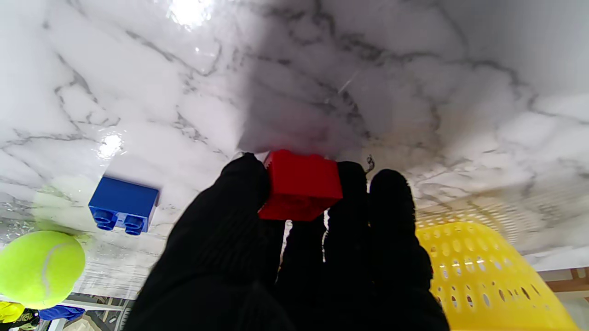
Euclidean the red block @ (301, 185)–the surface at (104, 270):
466 millimeters
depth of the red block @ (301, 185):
108 millimeters
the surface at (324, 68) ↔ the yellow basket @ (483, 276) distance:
142 millimeters
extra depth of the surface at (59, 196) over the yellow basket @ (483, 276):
39 millimeters
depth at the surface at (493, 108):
92 millimeters
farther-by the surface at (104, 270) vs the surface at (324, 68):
335 millimeters
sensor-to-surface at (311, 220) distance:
131 millimeters
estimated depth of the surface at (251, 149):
120 millimeters
